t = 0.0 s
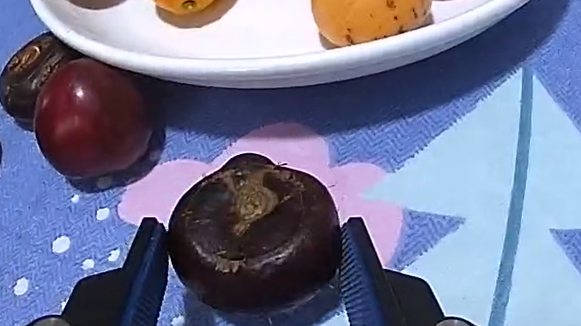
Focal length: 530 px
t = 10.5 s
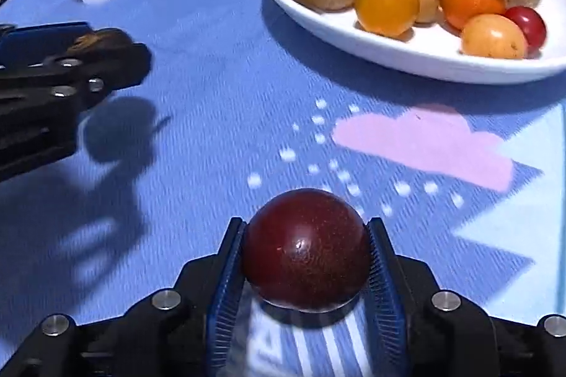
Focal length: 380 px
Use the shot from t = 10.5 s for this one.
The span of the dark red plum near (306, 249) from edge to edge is 37 millimetres.
